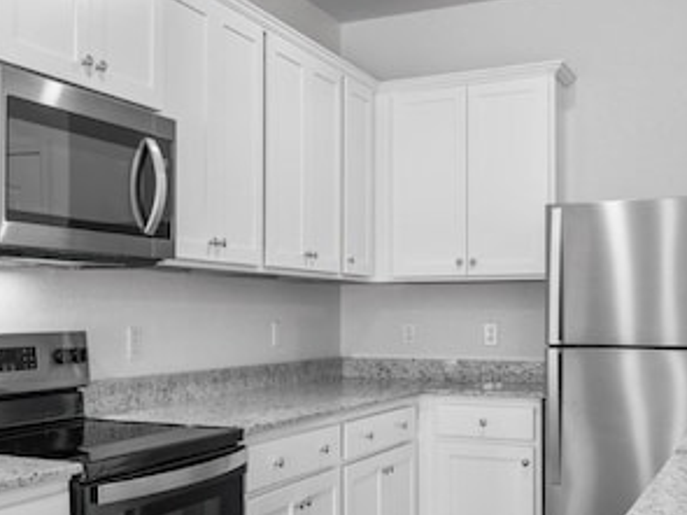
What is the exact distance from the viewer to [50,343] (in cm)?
268

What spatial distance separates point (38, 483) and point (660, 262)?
2.59m

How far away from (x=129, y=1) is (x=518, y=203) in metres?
2.20

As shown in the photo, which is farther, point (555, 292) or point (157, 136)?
point (555, 292)

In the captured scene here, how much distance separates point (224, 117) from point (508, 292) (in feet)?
6.22

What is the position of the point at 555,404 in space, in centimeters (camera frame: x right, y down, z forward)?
(81, 57, 383)

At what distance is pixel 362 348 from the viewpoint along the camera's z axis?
4902mm

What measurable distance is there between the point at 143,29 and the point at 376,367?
2.58 metres

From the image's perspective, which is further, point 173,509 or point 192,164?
point 192,164

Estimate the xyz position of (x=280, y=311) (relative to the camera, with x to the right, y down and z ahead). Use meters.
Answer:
(-0.28, 0.24, 4.28)

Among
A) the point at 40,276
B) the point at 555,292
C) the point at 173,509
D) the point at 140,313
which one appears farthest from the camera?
the point at 555,292

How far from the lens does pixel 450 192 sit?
14.5 feet

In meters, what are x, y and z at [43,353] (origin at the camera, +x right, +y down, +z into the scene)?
(-0.84, 0.27, 2.64)

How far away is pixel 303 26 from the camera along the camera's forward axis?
15.2 ft

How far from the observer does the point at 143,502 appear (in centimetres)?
213

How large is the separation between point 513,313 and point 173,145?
2320 millimetres

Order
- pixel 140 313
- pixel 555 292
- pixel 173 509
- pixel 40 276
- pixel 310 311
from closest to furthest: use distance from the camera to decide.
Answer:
pixel 173 509
pixel 40 276
pixel 140 313
pixel 555 292
pixel 310 311

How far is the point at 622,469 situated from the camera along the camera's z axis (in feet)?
12.3

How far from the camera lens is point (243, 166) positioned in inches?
132

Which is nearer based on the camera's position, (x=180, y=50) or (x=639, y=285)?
(x=180, y=50)

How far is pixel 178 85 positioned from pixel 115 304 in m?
0.73

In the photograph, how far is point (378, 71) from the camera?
195 inches

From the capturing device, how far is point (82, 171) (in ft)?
7.68
